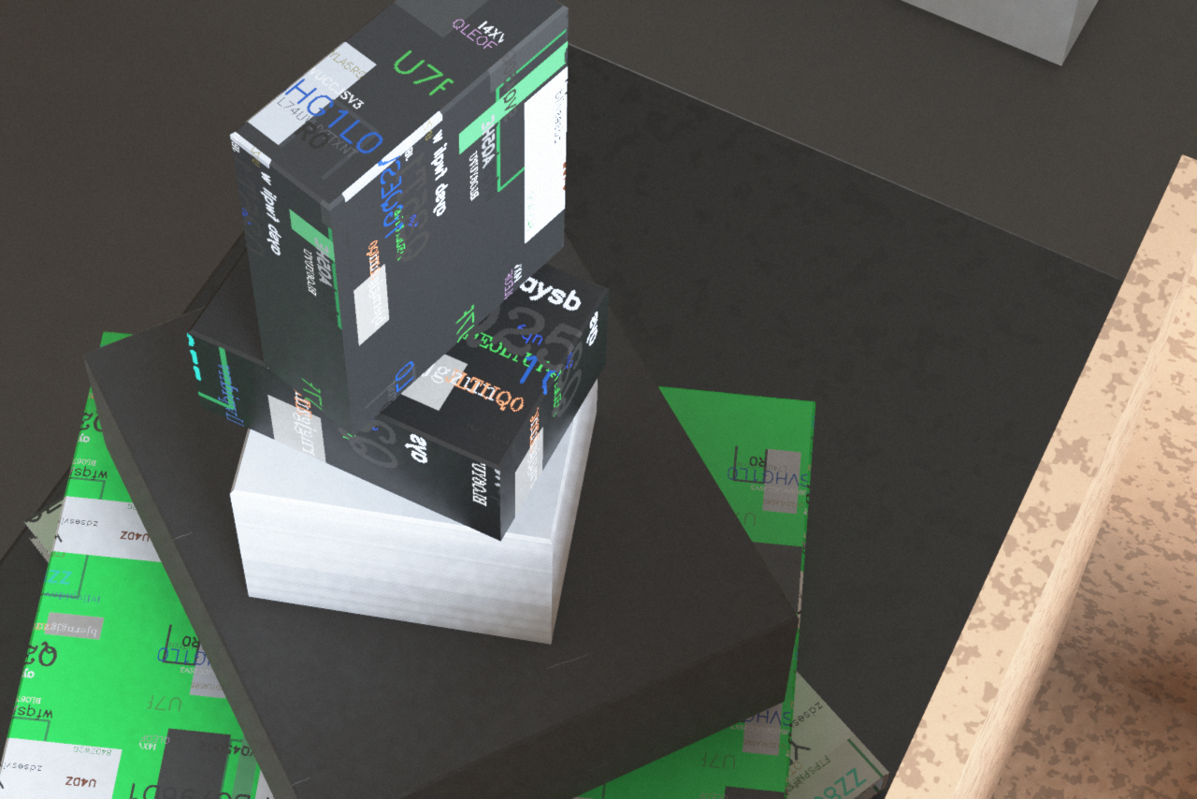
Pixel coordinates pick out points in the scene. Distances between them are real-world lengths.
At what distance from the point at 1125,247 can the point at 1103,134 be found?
0.336 feet

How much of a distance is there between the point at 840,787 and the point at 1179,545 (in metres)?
0.117

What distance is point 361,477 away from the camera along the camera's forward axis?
25.71 inches

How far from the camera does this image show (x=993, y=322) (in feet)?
2.805

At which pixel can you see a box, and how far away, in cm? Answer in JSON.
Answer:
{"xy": [403, 194], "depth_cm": 56.8}

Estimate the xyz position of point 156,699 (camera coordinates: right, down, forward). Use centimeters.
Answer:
(-11.8, 8.0, 73.6)

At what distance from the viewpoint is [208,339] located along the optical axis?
634mm

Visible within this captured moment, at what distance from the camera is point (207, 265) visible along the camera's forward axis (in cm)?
196.6

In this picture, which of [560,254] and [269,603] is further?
[560,254]

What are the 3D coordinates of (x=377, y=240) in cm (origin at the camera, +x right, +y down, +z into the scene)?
(-4.6, -3.3, 57.1)

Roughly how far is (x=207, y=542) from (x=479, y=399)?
11.3cm

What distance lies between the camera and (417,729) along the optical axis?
67.9 centimetres

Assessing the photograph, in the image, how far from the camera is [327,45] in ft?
6.804

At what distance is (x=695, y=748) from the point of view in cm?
73.2

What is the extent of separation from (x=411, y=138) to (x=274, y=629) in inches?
7.10

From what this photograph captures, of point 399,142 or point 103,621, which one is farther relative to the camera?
point 103,621

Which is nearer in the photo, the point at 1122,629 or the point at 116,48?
the point at 1122,629

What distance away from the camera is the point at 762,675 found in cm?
71.7
